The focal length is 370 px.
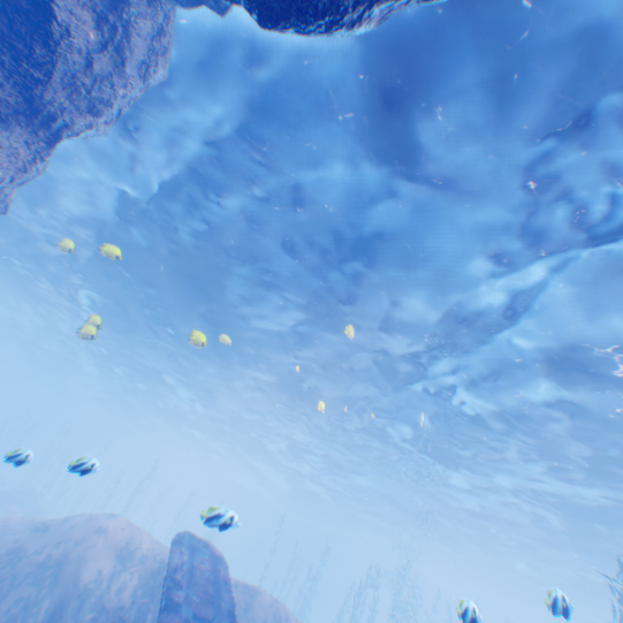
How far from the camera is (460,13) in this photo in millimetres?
6571

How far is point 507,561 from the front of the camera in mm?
37461

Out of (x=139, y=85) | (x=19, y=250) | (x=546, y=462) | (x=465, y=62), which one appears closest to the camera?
(x=465, y=62)

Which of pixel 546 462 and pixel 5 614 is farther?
pixel 546 462

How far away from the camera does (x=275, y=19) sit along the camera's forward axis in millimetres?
4837

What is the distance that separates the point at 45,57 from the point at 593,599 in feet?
183

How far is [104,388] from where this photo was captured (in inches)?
1791

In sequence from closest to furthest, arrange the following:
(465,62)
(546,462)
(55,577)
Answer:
(465,62), (55,577), (546,462)

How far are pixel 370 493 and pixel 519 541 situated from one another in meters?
13.3

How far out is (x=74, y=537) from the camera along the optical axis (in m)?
10.6

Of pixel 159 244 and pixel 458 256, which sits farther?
pixel 159 244

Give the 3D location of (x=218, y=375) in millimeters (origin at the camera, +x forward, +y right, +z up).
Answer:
(26522, -6621, -4617)

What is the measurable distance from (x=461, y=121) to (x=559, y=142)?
6.63ft

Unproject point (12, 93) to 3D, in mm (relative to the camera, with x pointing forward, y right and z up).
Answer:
(6683, -5276, 3841)

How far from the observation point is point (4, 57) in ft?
20.7

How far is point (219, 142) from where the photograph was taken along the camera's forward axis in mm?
10801

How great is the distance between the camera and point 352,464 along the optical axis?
1226 inches

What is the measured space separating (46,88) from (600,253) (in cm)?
1241

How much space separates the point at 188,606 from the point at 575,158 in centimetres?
1289

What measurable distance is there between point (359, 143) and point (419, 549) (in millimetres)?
58463

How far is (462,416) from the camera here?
17.8m

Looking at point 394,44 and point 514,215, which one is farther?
point 514,215

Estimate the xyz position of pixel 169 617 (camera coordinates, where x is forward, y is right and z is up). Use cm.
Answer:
(784, -297, -645)
